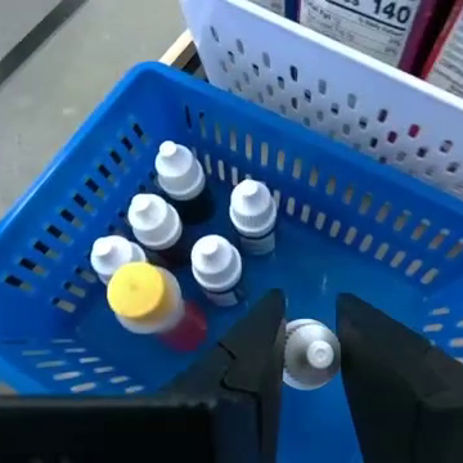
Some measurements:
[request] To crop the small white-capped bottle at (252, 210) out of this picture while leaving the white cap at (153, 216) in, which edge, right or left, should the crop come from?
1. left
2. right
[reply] 2
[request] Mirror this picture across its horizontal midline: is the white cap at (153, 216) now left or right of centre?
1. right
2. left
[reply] 2
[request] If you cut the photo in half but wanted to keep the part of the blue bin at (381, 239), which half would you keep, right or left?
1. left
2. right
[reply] 2
